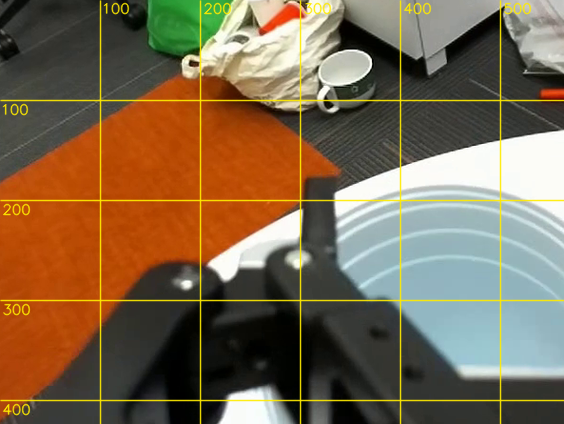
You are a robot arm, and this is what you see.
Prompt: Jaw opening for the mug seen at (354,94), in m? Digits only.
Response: 0.11

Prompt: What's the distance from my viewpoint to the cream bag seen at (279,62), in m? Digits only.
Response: 1.41

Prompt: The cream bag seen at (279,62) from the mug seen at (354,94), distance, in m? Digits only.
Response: 0.16

